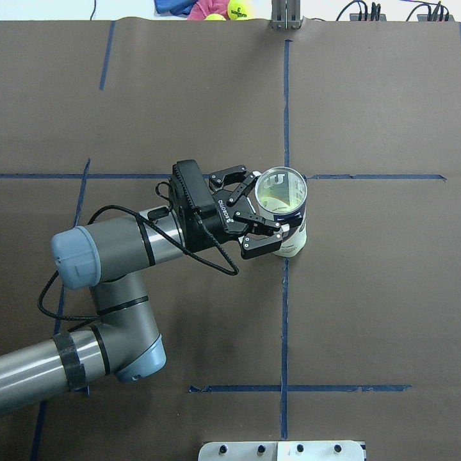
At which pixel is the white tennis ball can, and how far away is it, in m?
(282, 192), 0.740 m
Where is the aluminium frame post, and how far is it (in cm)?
(285, 14), 99.0 cm
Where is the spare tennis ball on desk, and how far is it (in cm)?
(237, 9), 112.1 cm
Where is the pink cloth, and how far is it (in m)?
(202, 9), 1.159 m
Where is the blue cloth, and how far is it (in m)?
(180, 8), 1.171 m
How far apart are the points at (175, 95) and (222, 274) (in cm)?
42.2
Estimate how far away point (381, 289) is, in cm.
82.0
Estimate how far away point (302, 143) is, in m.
0.93
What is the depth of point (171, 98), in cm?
96.5
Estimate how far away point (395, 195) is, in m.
0.89
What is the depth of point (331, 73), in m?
0.98
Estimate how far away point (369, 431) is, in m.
0.73
